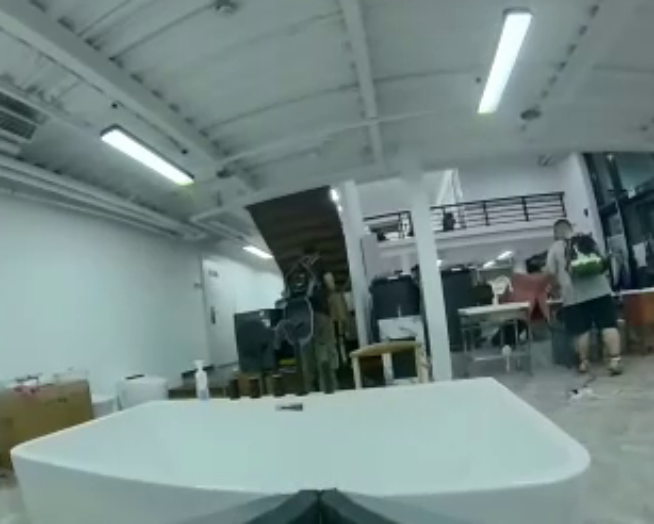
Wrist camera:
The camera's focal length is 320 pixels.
Estimate the camera's range to the hall near column 571, row 290. [m] 2.85 m
What distance separates the surface at column 75, row 467 from the camera, in m? 0.53 m
How much farther from the viewer is the surface at column 544, row 133 than the surface at column 94, row 346, in m? 0.52 m
How far from the camera would you say the surface at column 113, row 216 is, in m? 3.72 m
The surface at column 461, row 139 closer than 7 m to the lens? Yes or no? Yes
The surface at column 173, row 126 is how far from the camera, in m? 2.76 m
